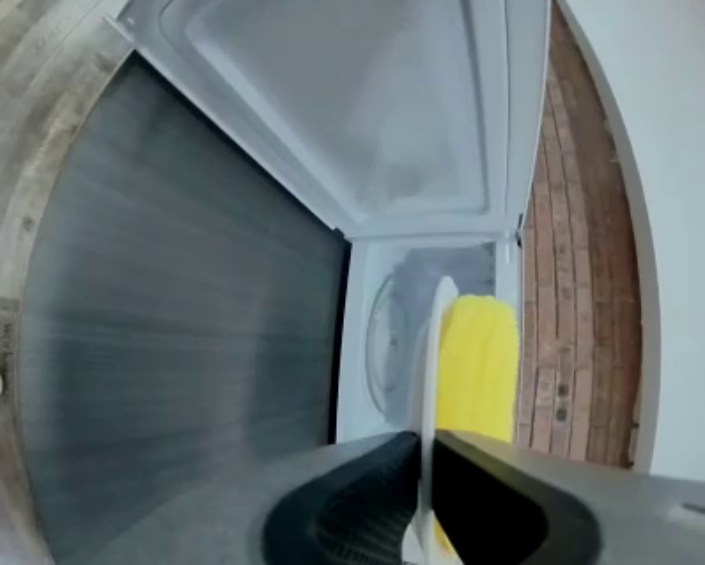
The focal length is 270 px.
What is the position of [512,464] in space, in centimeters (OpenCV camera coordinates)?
(4.5, 5.5, 5.9)

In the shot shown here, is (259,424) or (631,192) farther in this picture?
(631,192)

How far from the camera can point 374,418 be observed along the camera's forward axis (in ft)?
1.17

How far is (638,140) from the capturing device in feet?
1.53

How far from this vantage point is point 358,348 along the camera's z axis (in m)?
0.36

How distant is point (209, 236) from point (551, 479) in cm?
26.2

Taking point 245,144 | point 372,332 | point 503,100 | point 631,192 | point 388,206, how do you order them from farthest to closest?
point 631,192 > point 372,332 > point 388,206 > point 245,144 > point 503,100

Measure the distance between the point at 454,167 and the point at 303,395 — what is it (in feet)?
0.99

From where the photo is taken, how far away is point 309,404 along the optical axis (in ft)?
1.06

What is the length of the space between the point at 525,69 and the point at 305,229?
272 millimetres

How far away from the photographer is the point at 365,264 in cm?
38.0

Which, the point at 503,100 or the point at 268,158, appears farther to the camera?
the point at 268,158

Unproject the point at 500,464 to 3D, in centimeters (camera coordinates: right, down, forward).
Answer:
(4.2, 5.6, 6.1)

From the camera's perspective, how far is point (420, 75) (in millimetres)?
143

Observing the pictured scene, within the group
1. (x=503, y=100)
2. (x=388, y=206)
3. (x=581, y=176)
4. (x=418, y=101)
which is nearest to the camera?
(x=503, y=100)

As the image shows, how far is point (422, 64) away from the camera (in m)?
0.14

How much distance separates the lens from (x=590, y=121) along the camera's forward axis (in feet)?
2.18

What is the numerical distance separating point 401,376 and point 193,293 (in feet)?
0.97

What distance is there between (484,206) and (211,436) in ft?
1.12

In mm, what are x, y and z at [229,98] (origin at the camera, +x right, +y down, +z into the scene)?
(-95, -133, 178)

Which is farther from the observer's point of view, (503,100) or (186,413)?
(186,413)

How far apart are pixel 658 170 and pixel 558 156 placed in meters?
0.34

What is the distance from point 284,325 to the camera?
0.30m
